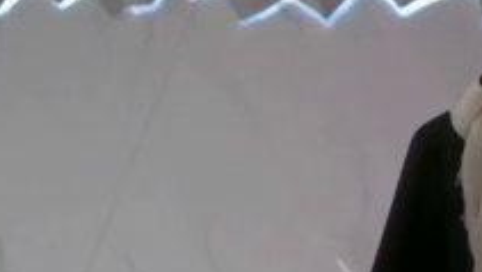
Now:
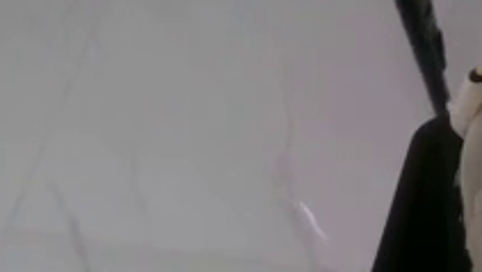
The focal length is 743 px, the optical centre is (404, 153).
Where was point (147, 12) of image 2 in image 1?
[213, 76]
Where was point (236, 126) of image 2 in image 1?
[309, 191]
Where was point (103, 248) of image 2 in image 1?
out of view
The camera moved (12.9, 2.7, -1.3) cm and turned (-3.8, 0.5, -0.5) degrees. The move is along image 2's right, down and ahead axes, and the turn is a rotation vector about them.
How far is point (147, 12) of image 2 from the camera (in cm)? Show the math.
Match in image 1: (213, 76)
Lens distortion: small
With the camera's turn undone = (213, 76) rotated by (3.8, -0.5, 0.5) degrees = (205, 24)
Shift in x = 205 - 147 = 58 px
Pixels from centre = 205 - 404 = -199 px
Depth = (focal length * move right - pixels from centre * move ahead) / shift = (743 * 12.9 - (-199) * (-1.3)) / 58 = (9584.7 - 258.7) / 58 = 9326 / 58 = 160.8 cm
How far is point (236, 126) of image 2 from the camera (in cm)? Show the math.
Match in image 1: (309, 191)
Lens distortion: small
With the camera's turn undone = (309, 191) rotated by (3.8, -0.5, 0.5) degrees = (302, 141)
Shift in x = 302 - 236 = 66 px
Pixels from centre = 302 - 404 = -102 px
Depth = (focal length * move right - pixels from centre * move ahead) / shift = (743 * 12.9 - (-102) * (-1.3)) / 66 = (9584.7 - 132.6) / 66 = 9452.1 / 66 = 143.2 cm
